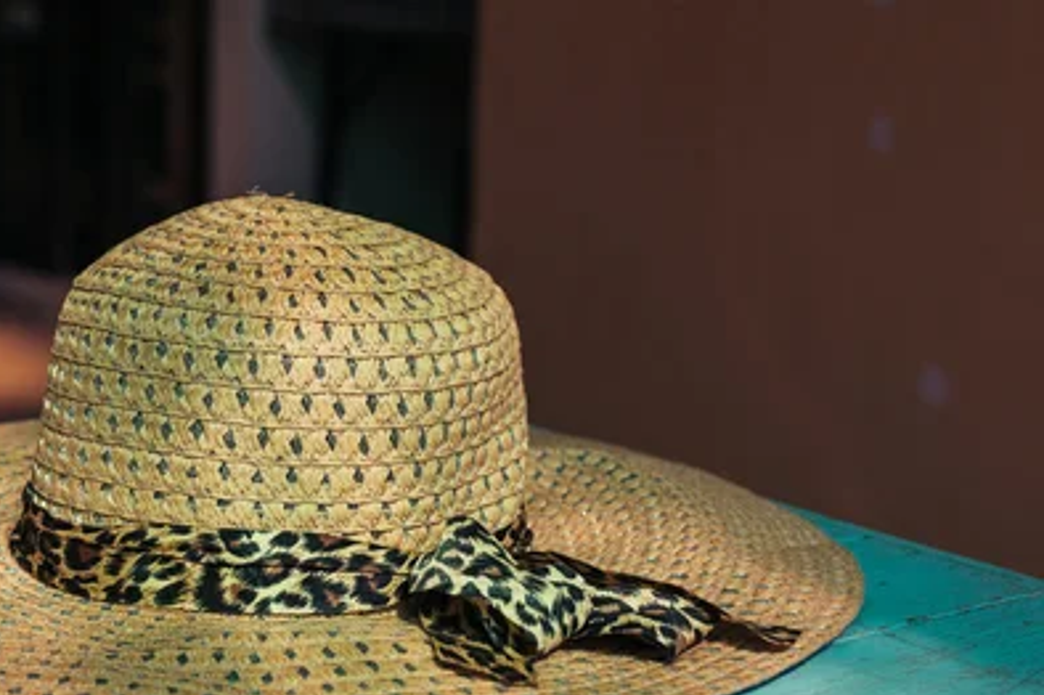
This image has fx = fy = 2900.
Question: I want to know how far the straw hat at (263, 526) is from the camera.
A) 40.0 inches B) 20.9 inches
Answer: A

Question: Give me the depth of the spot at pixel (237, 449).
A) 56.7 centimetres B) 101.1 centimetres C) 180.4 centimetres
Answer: B

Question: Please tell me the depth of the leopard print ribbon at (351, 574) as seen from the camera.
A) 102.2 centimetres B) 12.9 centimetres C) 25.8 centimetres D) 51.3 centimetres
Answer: A

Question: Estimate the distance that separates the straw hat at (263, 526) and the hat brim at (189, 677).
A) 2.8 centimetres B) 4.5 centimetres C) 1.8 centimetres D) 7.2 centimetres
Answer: D

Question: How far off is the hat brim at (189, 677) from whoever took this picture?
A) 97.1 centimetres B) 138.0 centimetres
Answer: A

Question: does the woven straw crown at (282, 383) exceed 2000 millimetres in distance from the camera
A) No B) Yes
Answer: A

